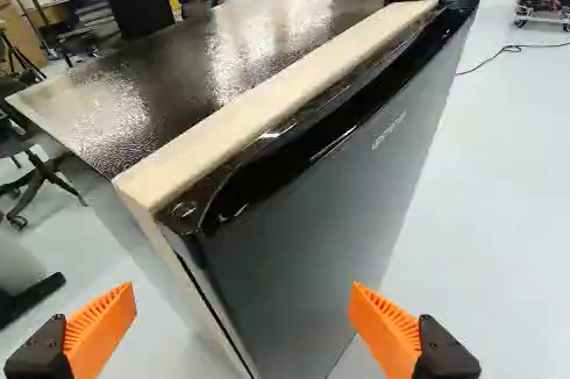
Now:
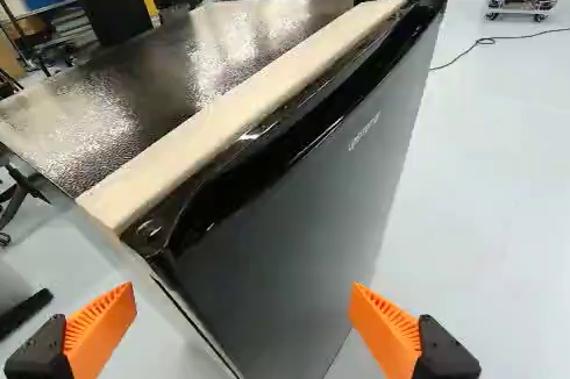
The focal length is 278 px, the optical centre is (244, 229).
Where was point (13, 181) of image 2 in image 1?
[32, 167]
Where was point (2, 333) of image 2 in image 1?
[15, 313]
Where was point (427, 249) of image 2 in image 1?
[439, 256]
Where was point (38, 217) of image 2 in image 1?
[55, 203]
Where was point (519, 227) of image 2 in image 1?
[535, 239]
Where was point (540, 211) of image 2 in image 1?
[558, 224]
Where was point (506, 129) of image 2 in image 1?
[528, 139]
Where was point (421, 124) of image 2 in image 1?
[441, 130]
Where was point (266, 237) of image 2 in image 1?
[289, 228]
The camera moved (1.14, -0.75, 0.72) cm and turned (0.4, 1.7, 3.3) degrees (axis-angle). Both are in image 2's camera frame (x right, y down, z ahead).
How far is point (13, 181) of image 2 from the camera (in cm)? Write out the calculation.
Same point in image 1: (32, 167)
Lens distortion: small
With the camera's turn undone = (32, 167) rotated by (-0.4, -1.7, -3.3) degrees = (16, 180)
Parallax in x = 16 - 13 = 3 px, too small to triangulate
Estimated depth: about 187.2 cm
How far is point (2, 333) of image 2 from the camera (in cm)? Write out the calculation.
Same point in image 1: (15, 313)
Lens distortion: small
With the camera's turn undone = (15, 313) rotated by (-0.4, -1.7, -3.3) degrees = (6, 331)
Parallax in x = 6 - 2 = 4 px, too small to triangulate
Estimated depth: about 102.9 cm
